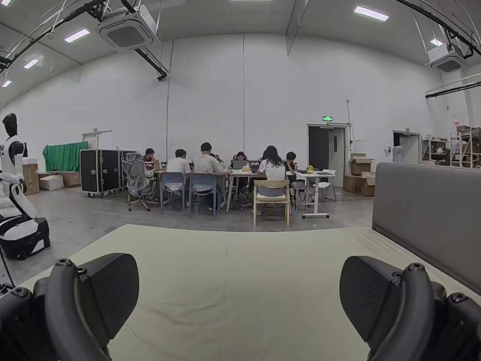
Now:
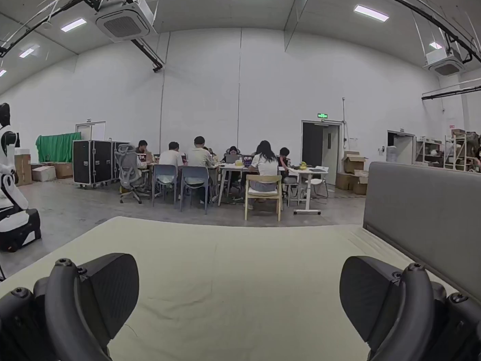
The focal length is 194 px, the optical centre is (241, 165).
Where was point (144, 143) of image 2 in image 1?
[151, 151]
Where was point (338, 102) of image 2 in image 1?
[343, 104]
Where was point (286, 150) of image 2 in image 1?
[292, 155]
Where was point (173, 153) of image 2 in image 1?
[180, 160]
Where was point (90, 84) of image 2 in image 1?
[96, 94]
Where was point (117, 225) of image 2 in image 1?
[126, 232]
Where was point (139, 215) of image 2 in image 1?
[148, 223]
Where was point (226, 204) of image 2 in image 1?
[235, 210]
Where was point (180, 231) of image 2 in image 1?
[190, 238]
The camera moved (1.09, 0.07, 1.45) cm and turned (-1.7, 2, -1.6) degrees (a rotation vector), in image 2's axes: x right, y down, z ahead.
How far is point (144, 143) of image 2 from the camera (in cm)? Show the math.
In image 1: (151, 151)
Lens distortion: too large to triangulate
Depth by eye ≈ 475.3 cm
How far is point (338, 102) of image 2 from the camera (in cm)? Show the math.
In image 1: (343, 104)
Lens distortion: too large to triangulate
Depth by eye ≈ 609.4 cm
